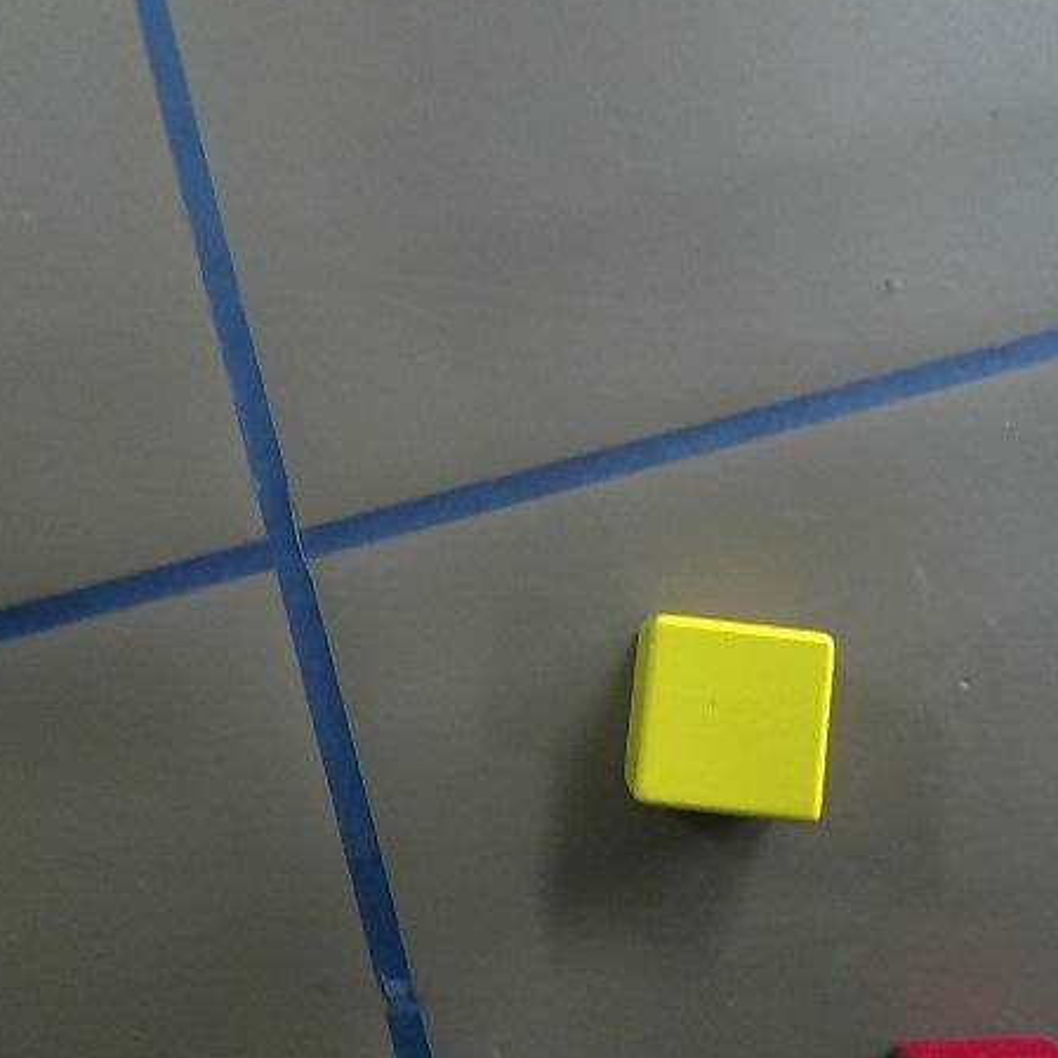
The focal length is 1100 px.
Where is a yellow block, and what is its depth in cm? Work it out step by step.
Pixel: (736, 717)
Opposite edges: (631, 709), (830, 726)
Apparent span = √((830 − 631)² + (726 − 709)²) = 200 px
Physical span ≈ 5.3 cm
Distance = focal length × physical span ÷ apparent span = 1100 × 5.3 ÷ 200 = 29.1 cm
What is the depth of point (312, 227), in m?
0.345
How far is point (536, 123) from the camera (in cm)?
35.5
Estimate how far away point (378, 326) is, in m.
0.342
